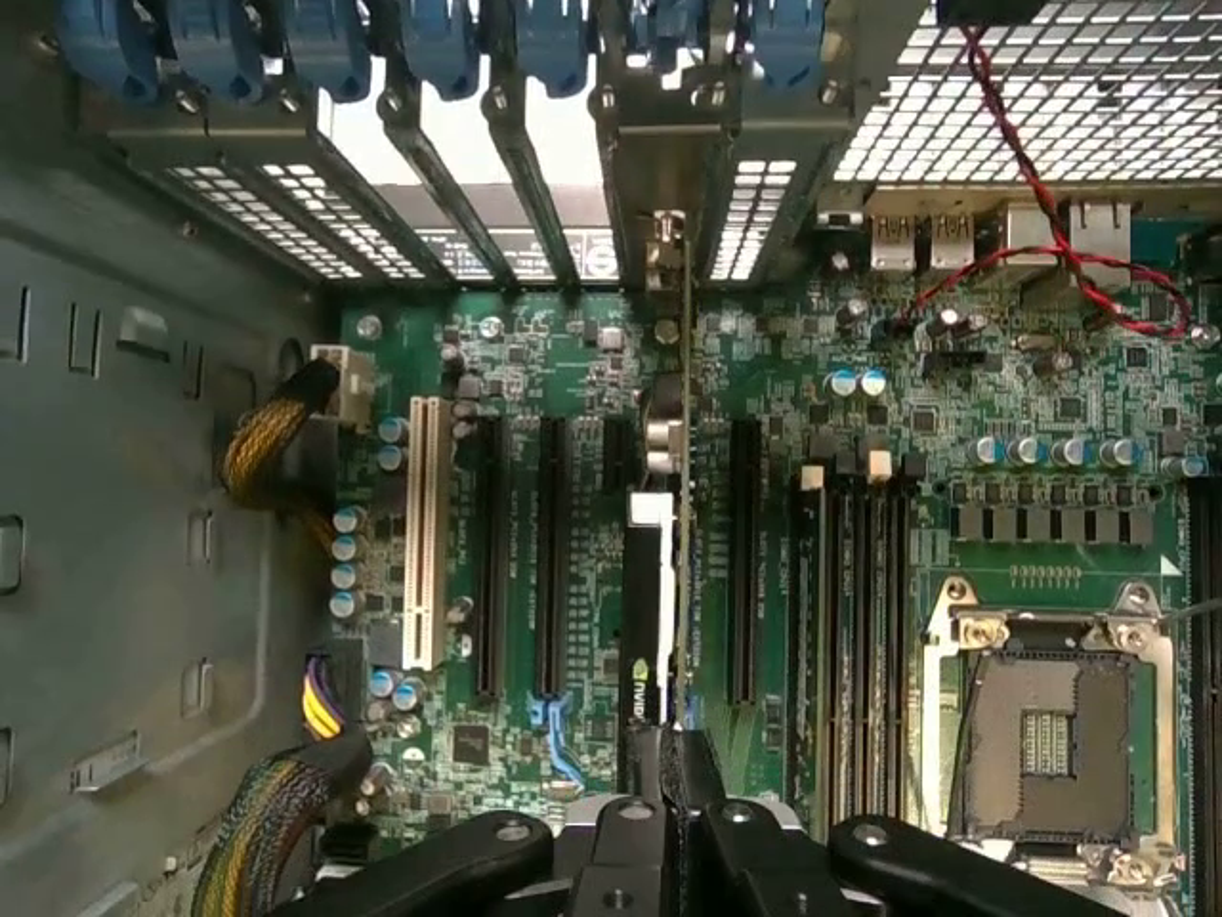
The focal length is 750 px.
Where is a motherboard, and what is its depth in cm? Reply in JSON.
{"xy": [936, 558], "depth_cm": 23.8}
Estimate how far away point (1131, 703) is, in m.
0.231
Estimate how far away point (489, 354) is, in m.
0.251
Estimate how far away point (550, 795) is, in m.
0.241
